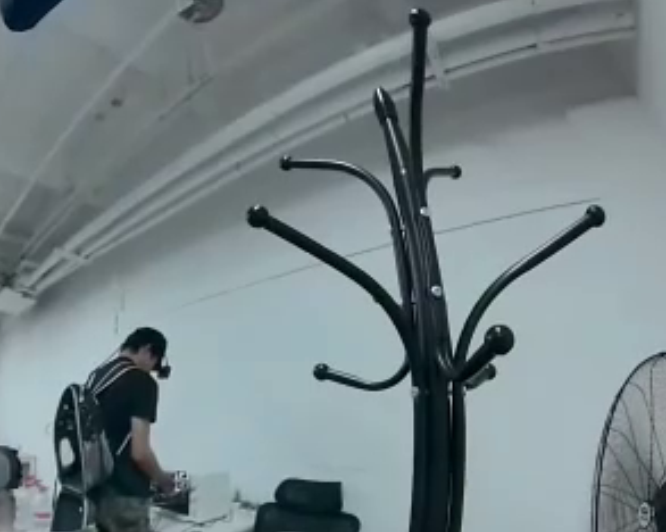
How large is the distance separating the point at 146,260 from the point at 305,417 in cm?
198.9

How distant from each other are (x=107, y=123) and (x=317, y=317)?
2.370 m

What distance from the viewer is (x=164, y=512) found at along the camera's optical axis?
1326 millimetres

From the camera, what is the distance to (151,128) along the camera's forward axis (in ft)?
7.527

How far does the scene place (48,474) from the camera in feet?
7.876

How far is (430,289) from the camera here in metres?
0.378

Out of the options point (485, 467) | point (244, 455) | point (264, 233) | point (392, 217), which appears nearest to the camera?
point (392, 217)

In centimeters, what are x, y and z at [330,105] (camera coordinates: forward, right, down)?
(174.4, 2.4, -77.3)

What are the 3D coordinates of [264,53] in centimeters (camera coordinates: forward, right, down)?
(217.3, -33.0, -137.8)

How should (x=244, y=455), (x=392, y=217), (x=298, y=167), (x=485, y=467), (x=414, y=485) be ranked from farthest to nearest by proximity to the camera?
(x=244, y=455) > (x=485, y=467) > (x=298, y=167) > (x=392, y=217) > (x=414, y=485)

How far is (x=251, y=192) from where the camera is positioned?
2432 mm

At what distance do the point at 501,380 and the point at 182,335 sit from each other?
6.311 feet

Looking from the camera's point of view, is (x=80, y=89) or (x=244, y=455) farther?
(x=80, y=89)

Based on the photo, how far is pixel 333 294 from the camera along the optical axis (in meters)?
1.901

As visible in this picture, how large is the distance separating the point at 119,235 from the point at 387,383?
255.9cm

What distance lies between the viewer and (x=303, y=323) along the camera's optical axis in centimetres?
190.5

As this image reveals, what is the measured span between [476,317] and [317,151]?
2088 mm

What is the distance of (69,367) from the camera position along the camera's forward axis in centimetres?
276.5

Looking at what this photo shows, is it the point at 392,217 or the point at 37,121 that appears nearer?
the point at 392,217

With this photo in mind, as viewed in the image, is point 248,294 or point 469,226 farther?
point 248,294

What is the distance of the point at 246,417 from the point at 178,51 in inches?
97.26

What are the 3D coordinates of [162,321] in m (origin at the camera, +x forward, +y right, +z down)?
(2.362, -1.267, 0.386)

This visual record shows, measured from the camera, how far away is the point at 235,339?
2.034m
